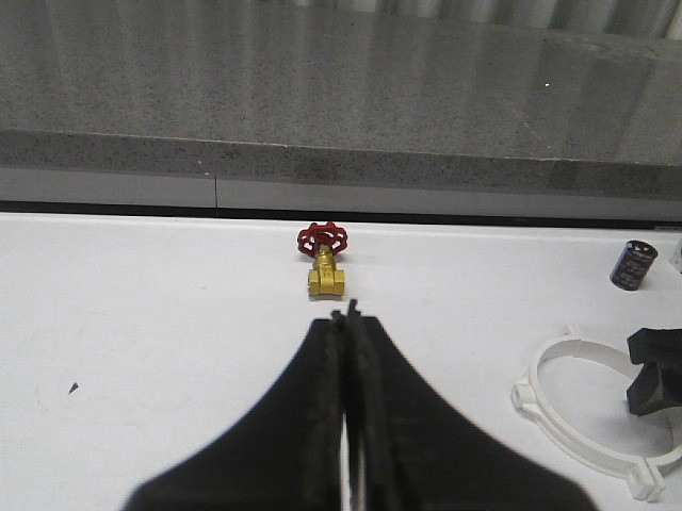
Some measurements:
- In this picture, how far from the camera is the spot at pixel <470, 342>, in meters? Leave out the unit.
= 0.474
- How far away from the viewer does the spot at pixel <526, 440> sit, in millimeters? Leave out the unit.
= 396
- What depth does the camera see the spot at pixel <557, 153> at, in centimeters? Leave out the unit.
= 59.9
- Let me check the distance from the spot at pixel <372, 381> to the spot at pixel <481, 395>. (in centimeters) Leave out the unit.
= 36.8
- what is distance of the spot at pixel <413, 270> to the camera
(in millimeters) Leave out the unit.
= 551
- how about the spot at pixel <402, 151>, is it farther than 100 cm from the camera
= no
